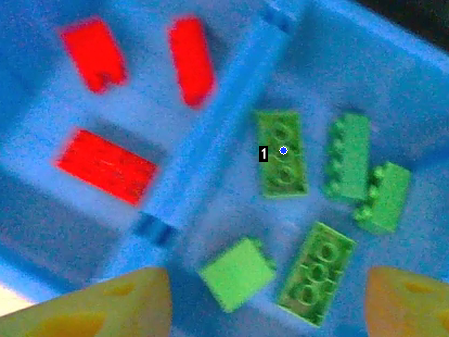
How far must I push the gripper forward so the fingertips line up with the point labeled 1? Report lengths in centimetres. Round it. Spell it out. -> Twenty-one centimetres.
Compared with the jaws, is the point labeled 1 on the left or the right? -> Right.
